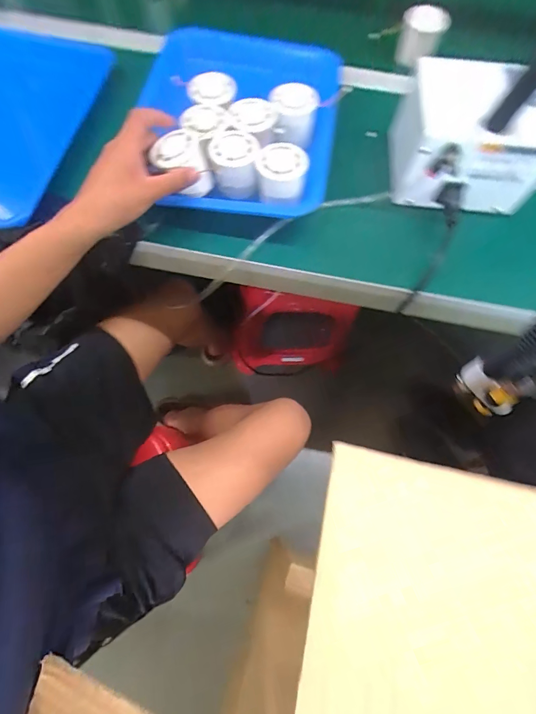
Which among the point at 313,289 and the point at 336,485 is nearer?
the point at 336,485

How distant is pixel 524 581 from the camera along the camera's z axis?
22.9 centimetres

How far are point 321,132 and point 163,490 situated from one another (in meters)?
0.55

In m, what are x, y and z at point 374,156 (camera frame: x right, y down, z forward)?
(0.169, -0.316, 0.566)

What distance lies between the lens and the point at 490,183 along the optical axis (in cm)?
42.9

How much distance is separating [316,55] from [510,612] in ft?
2.49

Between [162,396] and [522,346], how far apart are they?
0.93 metres

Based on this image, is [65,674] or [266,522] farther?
[266,522]

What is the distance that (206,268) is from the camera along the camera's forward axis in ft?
1.55

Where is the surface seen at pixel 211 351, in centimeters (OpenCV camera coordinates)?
(-18.0, -1.8, 114.9)

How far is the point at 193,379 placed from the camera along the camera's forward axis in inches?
43.41

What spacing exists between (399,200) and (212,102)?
0.27 meters

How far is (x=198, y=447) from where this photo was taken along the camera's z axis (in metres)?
0.60

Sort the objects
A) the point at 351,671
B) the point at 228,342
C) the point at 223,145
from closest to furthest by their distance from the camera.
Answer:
the point at 351,671, the point at 223,145, the point at 228,342

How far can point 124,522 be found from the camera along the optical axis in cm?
51.0

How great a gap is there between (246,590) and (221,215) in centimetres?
93.5

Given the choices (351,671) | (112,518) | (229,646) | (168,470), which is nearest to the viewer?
(351,671)

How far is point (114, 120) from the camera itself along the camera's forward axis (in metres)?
0.54

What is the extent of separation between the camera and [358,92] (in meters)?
0.47

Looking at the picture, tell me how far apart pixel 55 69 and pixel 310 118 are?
1.439ft

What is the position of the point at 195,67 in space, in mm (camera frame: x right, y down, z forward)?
(-118, -472, 583)

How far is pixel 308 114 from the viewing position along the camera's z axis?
1.490 ft

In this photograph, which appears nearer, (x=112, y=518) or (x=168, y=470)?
(x=112, y=518)
